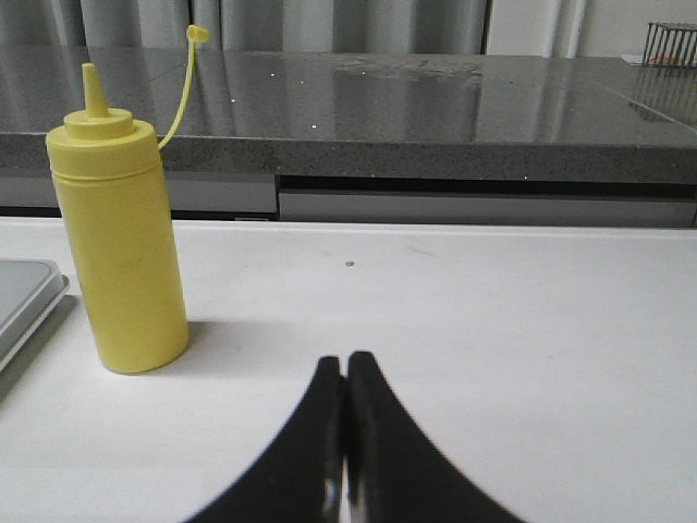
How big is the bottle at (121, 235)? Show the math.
True size ≈ 19.9 cm
Edge pixels: (84, 65), (150, 368)
Size in the image = √((150 − 84)² + (368 − 65)²) = 310 px
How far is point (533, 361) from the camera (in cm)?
39.4
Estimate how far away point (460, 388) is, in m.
0.368
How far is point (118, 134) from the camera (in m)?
0.312
